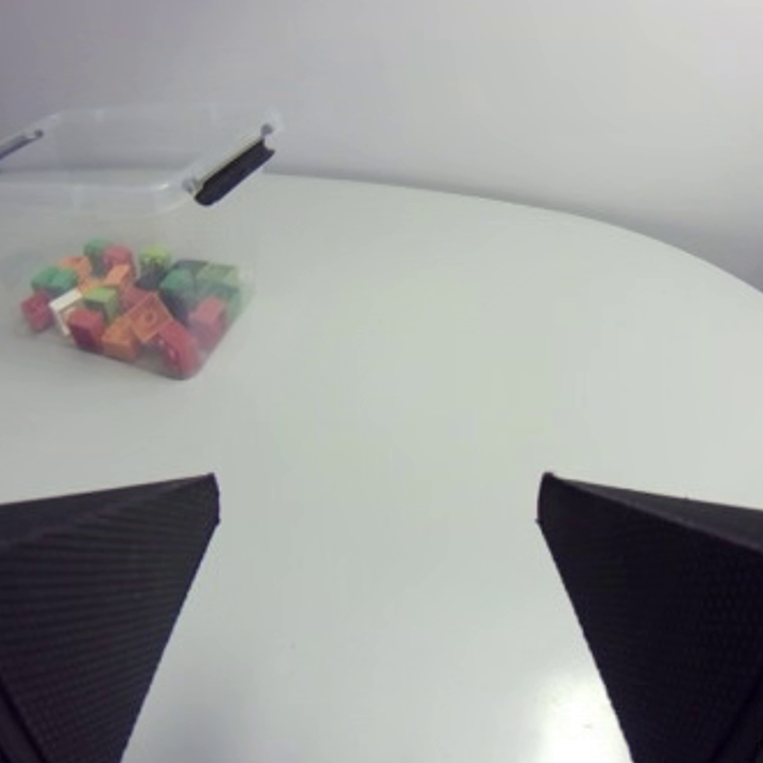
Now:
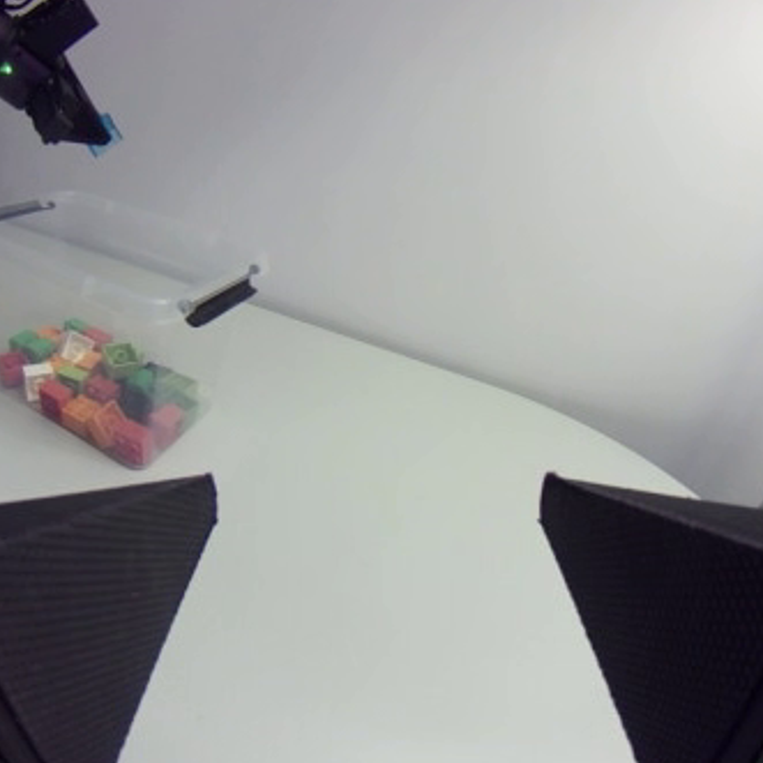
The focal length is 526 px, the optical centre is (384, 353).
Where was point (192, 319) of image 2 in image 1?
[202, 197]
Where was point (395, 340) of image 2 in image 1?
[443, 183]
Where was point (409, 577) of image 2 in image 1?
[500, 441]
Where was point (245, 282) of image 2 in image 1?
[259, 144]
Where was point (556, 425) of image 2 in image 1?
[635, 252]
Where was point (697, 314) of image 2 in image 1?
[759, 121]
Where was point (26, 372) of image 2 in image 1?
[54, 307]
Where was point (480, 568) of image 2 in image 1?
[576, 419]
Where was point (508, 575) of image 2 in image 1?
[606, 423]
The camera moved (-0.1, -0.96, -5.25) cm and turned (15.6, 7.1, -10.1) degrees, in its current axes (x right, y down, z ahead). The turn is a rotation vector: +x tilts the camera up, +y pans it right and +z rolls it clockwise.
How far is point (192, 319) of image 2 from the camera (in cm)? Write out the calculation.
Match in image 1: (202, 197)
Lens distortion: too large to triangulate
Depth ≈ 36.8 cm
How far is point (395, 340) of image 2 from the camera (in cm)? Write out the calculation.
Match in image 1: (443, 183)
Lens distortion: too large to triangulate
Depth ≈ 81.1 cm
